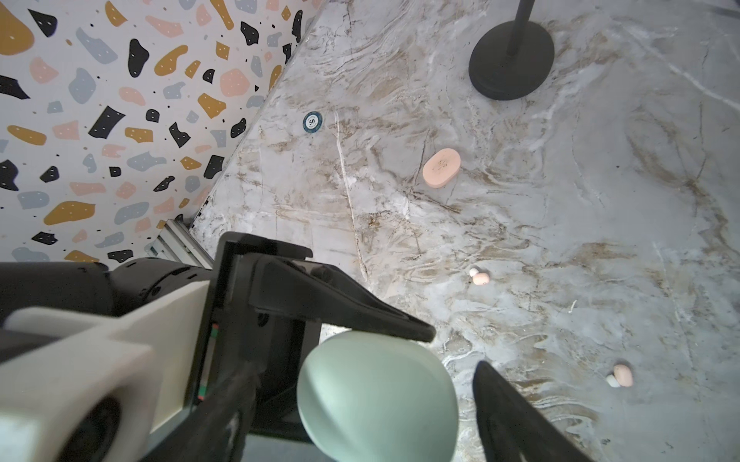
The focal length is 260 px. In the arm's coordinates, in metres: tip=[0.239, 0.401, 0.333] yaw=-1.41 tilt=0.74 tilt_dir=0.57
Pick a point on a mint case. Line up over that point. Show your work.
Mint case: at (376, 395)
Spot straight below the gripper: (362, 375)
Error right in the picture ≈ 0.005 m
Error up in the picture ≈ -0.006 m
Picture right, in the arm's axes = (cos(yaw), sin(yaw)) = (cos(-1.41), sin(-1.41)) = (0.160, -0.987)
Picture up, in the arm's axes = (-sin(yaw), cos(yaw)) = (0.987, 0.160)
Move = error right × picture right + error up × picture up = 0.005 × (0.160, -0.987) + (-0.006) × (0.987, 0.160) = (-0.005, -0.006) m
Goal = tip + move = (0.239, 0.401) + (-0.005, -0.006) = (0.234, 0.395) m
Distance to move = √((-0.005)² + (-0.006)²) = 0.008 m
Lined up to begin with (within 0.02 m)? 0.008 < 0.02, so yes
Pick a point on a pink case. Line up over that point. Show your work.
Pink case: at (441, 168)
Spot straight below the gripper: (362, 375)
Error right in the picture ≈ 0.025 m
Error up in the picture ≈ 0.189 m
Picture right, in the arm's axes = (cos(yaw), sin(yaw)) = (cos(-1.41), sin(-1.41)) = (0.160, -0.987)
Picture up, in the arm's axes = (-sin(yaw), cos(yaw)) = (0.987, 0.160)
Move = error right × picture right + error up × picture up = 0.025 × (0.160, -0.987) + 0.189 × (0.987, 0.160) = (0.191, 0.006) m
Goal = tip + move = (0.239, 0.401) + (0.191, 0.006) = (0.430, 0.407) m
Distance to move = √(0.191² + 0.006²) = 0.191 m
Lined up to begin with (within 0.02 m)? 0.191 ≥ 0.02, so no
